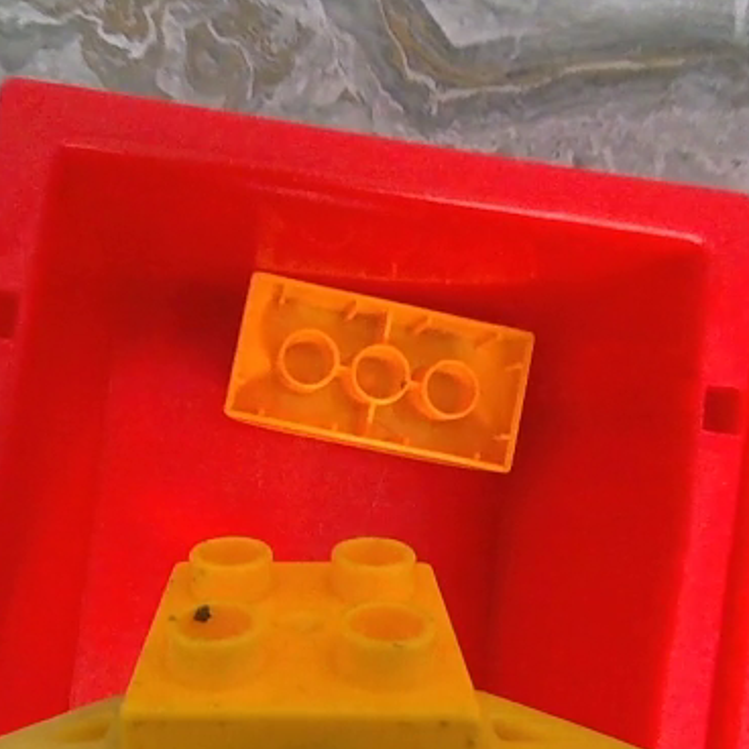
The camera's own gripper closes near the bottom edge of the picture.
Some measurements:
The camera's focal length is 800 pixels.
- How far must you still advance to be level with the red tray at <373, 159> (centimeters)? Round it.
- Approximately 6 centimeters.
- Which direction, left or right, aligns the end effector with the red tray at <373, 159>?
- Easy: right.
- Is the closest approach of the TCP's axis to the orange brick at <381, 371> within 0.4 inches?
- Nope.
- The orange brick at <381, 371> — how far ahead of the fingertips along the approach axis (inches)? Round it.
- Roughly 4 inches.
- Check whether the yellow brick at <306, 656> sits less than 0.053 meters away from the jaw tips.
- Yep.
